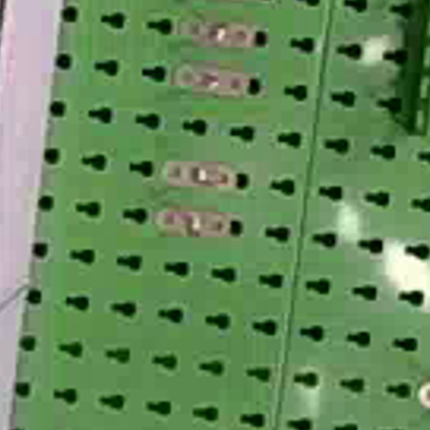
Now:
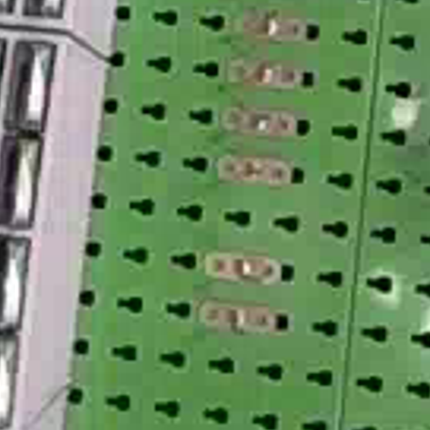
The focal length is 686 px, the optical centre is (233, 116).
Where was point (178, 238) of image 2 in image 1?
[136, 146]
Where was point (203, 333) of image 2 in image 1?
[159, 237]
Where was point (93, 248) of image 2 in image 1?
[51, 154]
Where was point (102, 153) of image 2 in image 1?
[61, 61]
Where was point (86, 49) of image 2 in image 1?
out of view
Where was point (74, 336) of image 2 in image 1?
[33, 239]
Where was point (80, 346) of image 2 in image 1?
[39, 249]
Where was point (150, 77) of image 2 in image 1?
out of view
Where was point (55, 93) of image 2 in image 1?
out of view
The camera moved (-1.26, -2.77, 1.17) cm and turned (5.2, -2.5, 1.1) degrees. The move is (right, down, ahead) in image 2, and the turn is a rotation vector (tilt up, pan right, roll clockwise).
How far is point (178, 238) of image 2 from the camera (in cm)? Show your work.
Match in image 1: (136, 146)
Lens distortion: small
Without the rotation = (136, 146) rotated by (-5.2, 2.5, -1.1) degrees = (167, 210)
Disparity in y = 210 − 238 = -28 px
Pixels from centre = 210 − 116 = 94 px
Depth = (focal length × move down − pixels from centre × move ahead) ÷ disparity = (686 × (-2.77) − 94 × 1.17) ÷ (-28) = (-1900.22 − 109.98) ÷ (-28) = -2010.2 ÷ (-28) = 71.8 cm
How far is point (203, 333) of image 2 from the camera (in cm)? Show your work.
Match in image 1: (159, 237)
Lens distortion: small
Without the rotation = (159, 237) rotated by (-5.2, 2.5, -1.1) degrees = (191, 303)
Disparity in y = 303 − 333 = -30 px
Pixels from centre = 303 − 116 = 187 px
Depth = (focal length × move down − pixels from centre × move ahead) ÷ disparity = (686 × (-2.77) − 187 × 1.17) ÷ (-30) = (-1900.22 − 218.79) ÷ (-30) = -2119.01 ÷ (-30) = 70.6 cm
